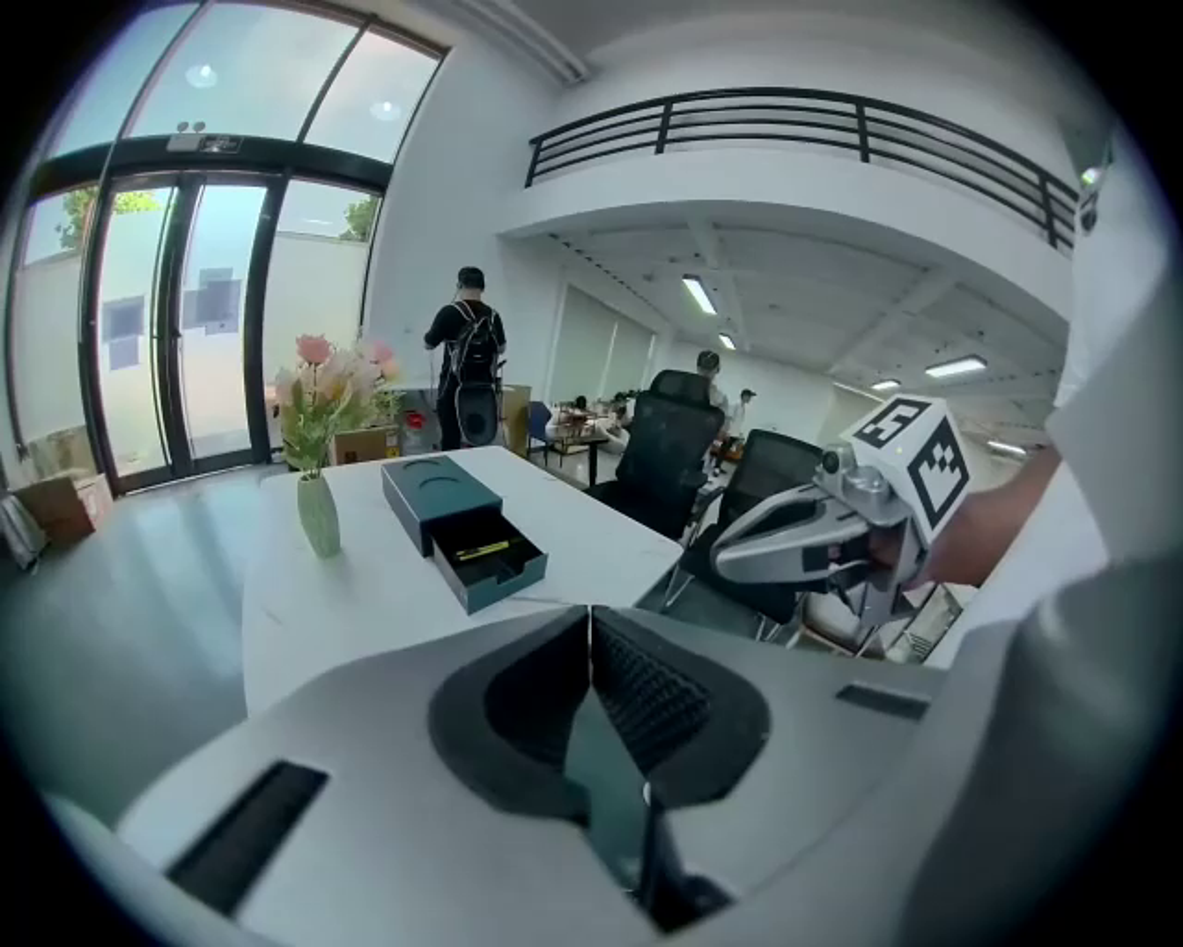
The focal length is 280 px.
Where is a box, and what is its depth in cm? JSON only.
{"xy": [450, 515], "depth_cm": 40.7}
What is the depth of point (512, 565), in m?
0.426
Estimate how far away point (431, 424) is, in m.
2.185
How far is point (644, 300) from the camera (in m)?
4.847
